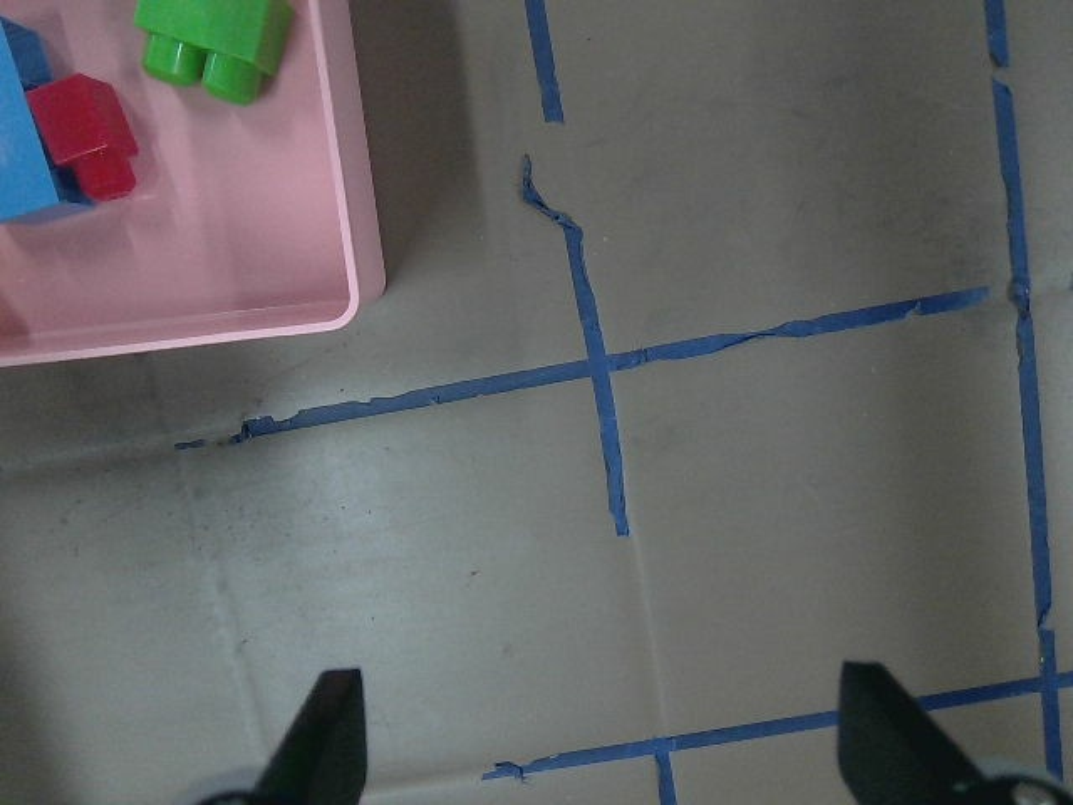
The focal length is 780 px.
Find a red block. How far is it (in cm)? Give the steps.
Pixel: (84, 126)
Edge pixels: (48, 154), (128, 123)
Apparent size = √((128 - 48)² + (154 - 123)²) = 86 px
True size ≈ 4.2 cm
Depth = focal length × true size / apparent size = 780 × 4.2 / 86 = 38.1 cm
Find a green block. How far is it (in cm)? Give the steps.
Pixel: (218, 42)
Edge pixels: (145, 52), (282, 52)
Apparent size = 282 - 145 = 137 px
True size ≈ 6.6 cm
Depth = focal length × true size / apparent size = 780 × 6.6 / 137 = 37.6 cm
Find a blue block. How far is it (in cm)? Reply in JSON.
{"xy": [39, 193], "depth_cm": 39.5}
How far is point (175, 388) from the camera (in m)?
0.449
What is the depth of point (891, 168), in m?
0.421
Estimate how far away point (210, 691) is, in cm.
48.1
